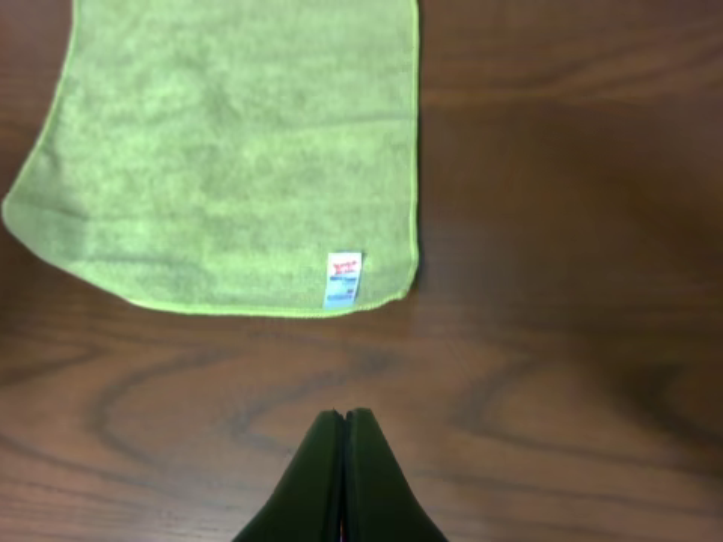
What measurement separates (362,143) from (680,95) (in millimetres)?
213

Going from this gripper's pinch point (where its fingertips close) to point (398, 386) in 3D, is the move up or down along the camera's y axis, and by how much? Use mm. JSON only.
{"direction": "down", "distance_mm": 33}

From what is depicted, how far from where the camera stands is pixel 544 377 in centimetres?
28.1

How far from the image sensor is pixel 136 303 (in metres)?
0.32

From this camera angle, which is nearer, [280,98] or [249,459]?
[249,459]

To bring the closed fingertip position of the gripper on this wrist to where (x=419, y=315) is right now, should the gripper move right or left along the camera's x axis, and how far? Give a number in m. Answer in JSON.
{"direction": "right", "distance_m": 0.039}

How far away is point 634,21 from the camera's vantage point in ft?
1.16

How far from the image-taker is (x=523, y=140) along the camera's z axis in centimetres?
33.3

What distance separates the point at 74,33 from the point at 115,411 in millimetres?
339

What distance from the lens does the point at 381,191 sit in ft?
1.07

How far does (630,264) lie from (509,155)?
0.331 feet

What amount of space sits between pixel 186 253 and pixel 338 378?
135 millimetres

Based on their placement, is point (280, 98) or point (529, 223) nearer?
point (529, 223)

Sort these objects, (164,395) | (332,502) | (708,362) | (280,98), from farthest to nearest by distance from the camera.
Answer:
1. (280,98)
2. (164,395)
3. (708,362)
4. (332,502)

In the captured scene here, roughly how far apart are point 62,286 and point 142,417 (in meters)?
0.12

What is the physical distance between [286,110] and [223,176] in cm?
6.9

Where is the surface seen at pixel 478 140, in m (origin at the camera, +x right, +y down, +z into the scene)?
(0.080, -0.089, 0.337)

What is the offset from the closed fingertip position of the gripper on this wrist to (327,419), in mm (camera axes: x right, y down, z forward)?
(-2, -8, -7)

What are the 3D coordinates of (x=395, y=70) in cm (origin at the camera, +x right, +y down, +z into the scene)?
(2.5, -14.8, 36.0)

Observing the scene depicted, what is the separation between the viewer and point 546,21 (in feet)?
1.19

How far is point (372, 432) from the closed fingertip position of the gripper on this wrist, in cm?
1.6

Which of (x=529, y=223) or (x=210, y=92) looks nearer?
(x=529, y=223)

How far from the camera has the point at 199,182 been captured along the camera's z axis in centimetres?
34.9

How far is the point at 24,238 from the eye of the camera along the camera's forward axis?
0.34m

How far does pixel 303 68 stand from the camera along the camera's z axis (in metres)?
0.37

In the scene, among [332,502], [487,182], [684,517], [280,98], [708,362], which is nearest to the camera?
[332,502]

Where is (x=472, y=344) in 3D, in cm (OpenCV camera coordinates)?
(6.5, 4.3, 29.3)
